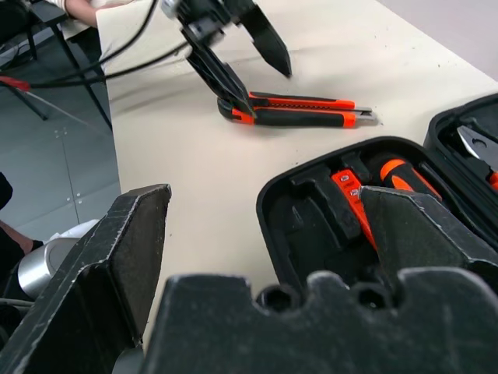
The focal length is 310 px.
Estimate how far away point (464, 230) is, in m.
0.064
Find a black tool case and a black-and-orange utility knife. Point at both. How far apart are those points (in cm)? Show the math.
Black tool case: pixel (312, 234), depth ≈ 22.1 cm
Black-and-orange utility knife: pixel (281, 111), depth ≈ 29.8 cm
Difference across the image ≈ 10.7 cm
Depth difference = 29.8 − 22.1 = 7.7 cm
Total distance = √(difference across the image² + depth difference²) = √(10.7² + 7.7²) = 13.2 cm
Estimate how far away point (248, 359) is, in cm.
4.0
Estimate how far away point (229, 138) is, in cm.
30.2
